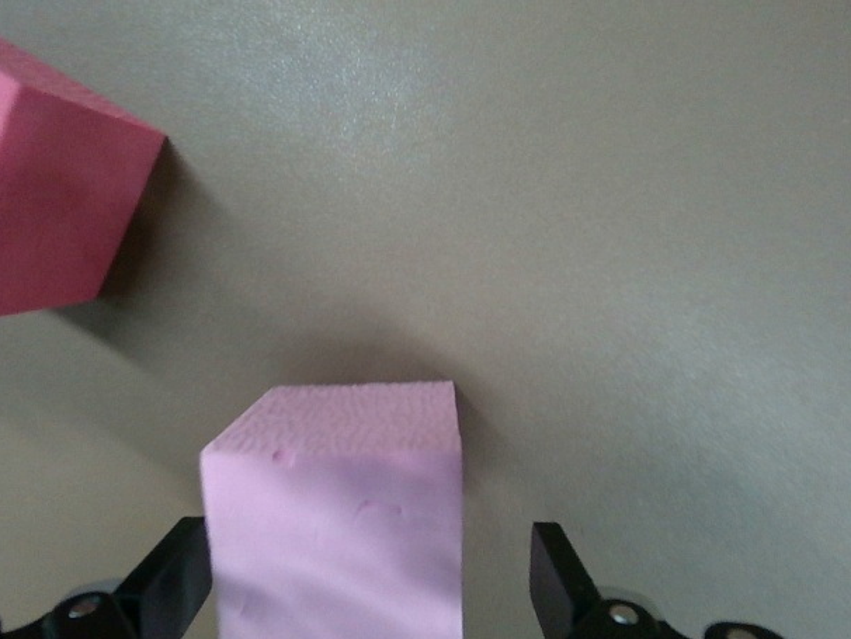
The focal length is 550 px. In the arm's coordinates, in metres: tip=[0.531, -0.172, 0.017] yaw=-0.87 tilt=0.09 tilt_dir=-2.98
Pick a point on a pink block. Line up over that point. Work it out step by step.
Pink block: pixel (339, 541)
Going straight down, the gripper lands at: (371, 548)
Gap right in the picture ≈ -0.003 m
Gap up in the picture ≈ 0.025 m
Picture right, in the arm's axes = (cos(yaw), sin(yaw)) = (cos(-0.87), sin(-0.87)) = (0.645, -0.764)
Picture up, in the arm's axes = (-sin(yaw), cos(yaw)) = (0.764, 0.645)
Move = gap right × picture right + gap up × picture up = -0.003 × (0.645, -0.764) + 0.025 × (0.764, 0.645) = (0.017, 0.018) m
Goal = tip + move = (0.531, -0.172) + (0.017, 0.018) = (0.548, -0.154) m
Distance to move = √(0.017² + 0.018²) = 0.025 m
Lined up before the move (within 0.02 m)? 0.025 ≥ 0.02, so no
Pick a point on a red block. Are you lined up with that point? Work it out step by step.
Red block: pixel (31, 183)
Going straight down, the gripper lands at: (371, 548)
Gap right in the picture ≈ -0.074 m
Gap up in the picture ≈ 0.106 m
Picture right, in the arm's axes = (cos(yaw), sin(yaw)) = (cos(-0.87), sin(-0.87)) = (0.645, -0.764)
Picture up, in the arm's axes = (-sin(yaw), cos(yaw)) = (0.764, 0.645)
Move = gap right × picture right + gap up × picture up = -0.074 × (0.645, -0.764) + 0.106 × (0.764, 0.645) = (0.033, 0.125) m
Goal = tip + move = (0.531, -0.172) + (0.033, 0.125) = (0.564, -0.047) m
Distance to move = √(0.033² + 0.125²) = 0.129 m
Lined up (within 0.02 m)? 0.129 ≥ 0.02, so no
